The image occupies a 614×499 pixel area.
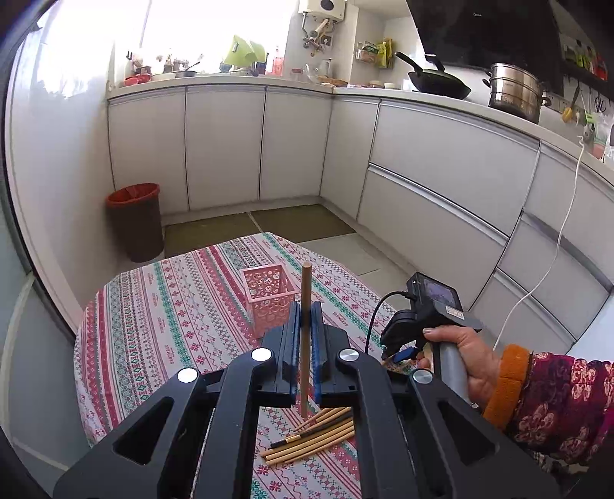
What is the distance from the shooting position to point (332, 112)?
119.4 centimetres

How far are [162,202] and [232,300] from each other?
2.984 feet

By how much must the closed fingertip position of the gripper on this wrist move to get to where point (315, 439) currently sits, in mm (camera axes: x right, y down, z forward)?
(12, 217, 112)

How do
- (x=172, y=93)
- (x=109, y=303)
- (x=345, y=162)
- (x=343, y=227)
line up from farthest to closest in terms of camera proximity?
(x=343, y=227) → (x=345, y=162) → (x=172, y=93) → (x=109, y=303)

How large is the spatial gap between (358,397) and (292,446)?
0.27 meters

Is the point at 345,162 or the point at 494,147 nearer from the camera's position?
the point at 494,147

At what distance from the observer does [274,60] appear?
4.324ft

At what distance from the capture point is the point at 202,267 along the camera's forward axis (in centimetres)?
50.9

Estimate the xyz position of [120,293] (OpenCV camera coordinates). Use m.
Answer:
(-0.418, 0.094, 0.402)

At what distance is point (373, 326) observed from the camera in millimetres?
435

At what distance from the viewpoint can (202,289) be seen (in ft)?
1.51

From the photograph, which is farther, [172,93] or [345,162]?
[345,162]

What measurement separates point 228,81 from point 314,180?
0.79 m

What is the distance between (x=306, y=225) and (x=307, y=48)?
142.1cm

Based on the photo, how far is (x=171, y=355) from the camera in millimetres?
321

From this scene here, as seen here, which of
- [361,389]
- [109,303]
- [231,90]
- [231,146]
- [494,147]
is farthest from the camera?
[231,146]

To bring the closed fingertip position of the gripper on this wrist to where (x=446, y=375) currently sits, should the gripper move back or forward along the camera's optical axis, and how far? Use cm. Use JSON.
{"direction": "forward", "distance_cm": 5.2}

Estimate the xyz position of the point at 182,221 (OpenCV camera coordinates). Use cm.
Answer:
(-68.4, -16.2, 116.4)

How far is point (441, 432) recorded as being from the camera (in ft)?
0.14

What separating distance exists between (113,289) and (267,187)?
1.04 meters

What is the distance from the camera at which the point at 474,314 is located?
0.70 meters

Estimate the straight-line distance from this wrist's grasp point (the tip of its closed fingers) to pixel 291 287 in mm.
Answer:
234

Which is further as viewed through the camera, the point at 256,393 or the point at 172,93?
the point at 172,93

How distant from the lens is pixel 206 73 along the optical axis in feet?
3.80

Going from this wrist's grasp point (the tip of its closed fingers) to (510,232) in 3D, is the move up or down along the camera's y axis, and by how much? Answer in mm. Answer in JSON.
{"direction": "up", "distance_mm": 94}

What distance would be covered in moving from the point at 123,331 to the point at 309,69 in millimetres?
1738

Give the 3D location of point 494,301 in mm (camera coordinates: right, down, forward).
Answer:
(646, 175, 616)
